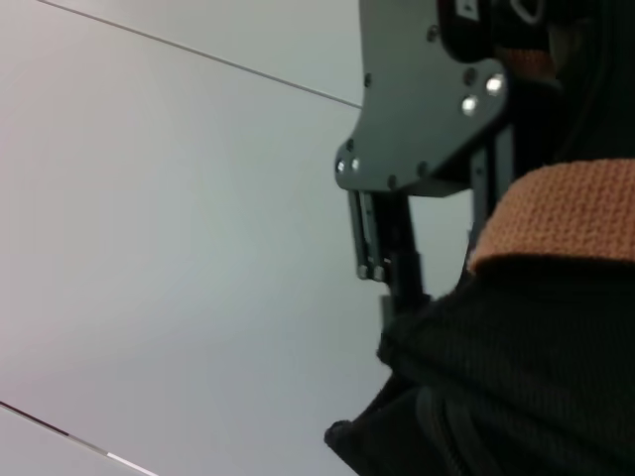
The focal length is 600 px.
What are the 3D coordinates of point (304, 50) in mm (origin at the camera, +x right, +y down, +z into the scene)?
(-6, -180, 574)

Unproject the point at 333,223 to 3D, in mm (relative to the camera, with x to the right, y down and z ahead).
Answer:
(20, -15, 521)

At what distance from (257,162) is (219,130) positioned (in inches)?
1.88

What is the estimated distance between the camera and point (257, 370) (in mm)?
488

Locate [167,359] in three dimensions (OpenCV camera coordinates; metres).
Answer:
(-0.117, 0.097, 0.494)

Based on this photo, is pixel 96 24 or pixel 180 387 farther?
pixel 96 24

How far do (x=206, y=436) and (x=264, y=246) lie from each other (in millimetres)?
160

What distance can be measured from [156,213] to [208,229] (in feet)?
0.161

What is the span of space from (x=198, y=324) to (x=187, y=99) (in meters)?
0.212

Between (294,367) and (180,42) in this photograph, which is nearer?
(294,367)

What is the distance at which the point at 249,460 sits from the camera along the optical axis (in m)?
0.470

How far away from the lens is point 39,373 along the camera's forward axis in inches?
19.52

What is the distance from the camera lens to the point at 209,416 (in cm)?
48.0

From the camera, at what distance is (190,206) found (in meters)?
0.530

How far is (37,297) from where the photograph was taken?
0.513 m

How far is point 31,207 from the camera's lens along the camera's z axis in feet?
1.756

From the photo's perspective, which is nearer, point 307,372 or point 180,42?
point 307,372

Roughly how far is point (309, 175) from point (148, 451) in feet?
0.864

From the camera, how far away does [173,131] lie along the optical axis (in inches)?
21.79

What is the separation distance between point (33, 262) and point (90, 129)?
0.428 ft

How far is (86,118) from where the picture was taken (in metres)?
0.560
